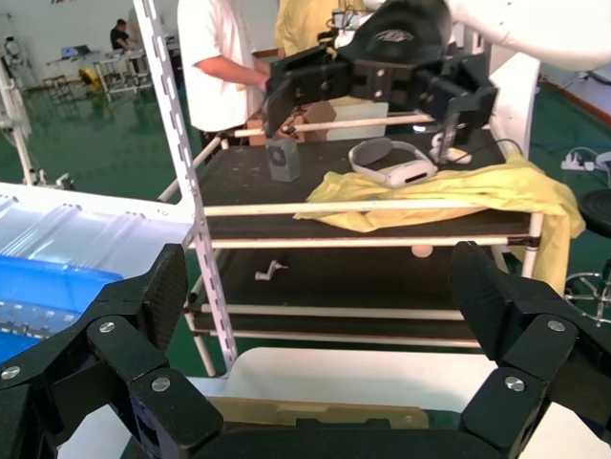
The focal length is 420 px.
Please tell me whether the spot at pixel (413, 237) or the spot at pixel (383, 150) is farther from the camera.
The spot at pixel (383, 150).
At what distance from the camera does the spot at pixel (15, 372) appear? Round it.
~9 cm.
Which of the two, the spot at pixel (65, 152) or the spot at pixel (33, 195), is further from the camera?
The spot at pixel (65, 152).
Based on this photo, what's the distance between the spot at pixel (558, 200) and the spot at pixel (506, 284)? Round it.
~101 cm.
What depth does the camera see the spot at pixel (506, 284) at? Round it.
~13 cm.
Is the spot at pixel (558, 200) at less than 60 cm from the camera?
Nope.
